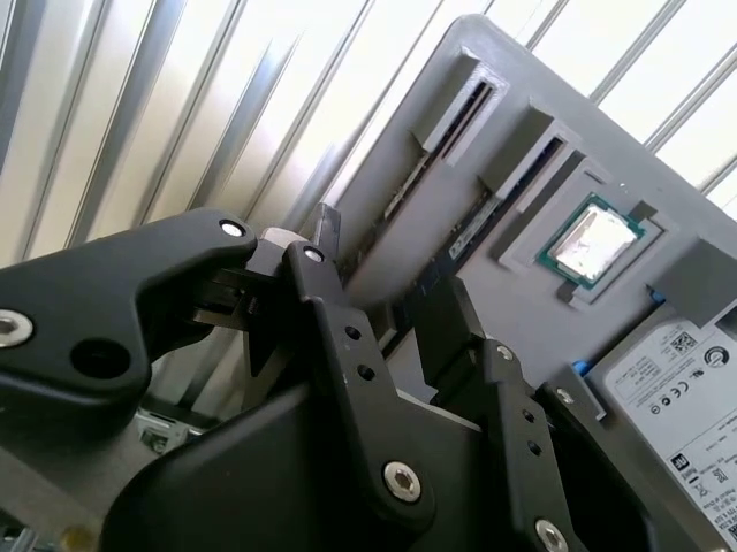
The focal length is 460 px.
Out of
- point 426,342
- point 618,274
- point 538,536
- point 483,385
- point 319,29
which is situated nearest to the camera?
point 538,536

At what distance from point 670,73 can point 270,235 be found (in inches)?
7.16

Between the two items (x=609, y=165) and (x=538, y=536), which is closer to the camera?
(x=538, y=536)

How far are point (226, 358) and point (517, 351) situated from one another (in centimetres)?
15.9

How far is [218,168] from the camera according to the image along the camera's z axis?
0.20 meters

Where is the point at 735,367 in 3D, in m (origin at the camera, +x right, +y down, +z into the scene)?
(0.159, 0.040, 0.194)

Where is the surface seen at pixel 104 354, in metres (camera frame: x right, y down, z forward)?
(-0.036, 0.011, 0.062)

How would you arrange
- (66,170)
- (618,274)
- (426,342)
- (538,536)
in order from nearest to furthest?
(538,536) → (426,342) → (66,170) → (618,274)

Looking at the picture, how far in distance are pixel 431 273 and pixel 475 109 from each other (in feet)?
0.25

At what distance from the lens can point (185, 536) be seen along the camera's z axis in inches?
1.97

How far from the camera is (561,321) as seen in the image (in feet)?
0.80

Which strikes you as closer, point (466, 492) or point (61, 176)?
point (466, 492)

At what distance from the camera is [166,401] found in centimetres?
25.9

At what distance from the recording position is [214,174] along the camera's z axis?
0.20 m

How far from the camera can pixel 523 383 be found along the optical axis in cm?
11.3

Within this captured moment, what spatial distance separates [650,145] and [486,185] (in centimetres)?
8.1

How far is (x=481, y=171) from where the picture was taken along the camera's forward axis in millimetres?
196

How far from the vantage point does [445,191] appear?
20.1cm

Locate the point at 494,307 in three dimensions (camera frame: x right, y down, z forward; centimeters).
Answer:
(6.6, 1.7, 23.4)

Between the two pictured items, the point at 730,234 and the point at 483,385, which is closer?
the point at 483,385

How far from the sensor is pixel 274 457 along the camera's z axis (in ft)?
0.21

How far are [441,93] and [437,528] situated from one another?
15.6cm

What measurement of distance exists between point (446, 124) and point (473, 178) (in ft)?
0.14
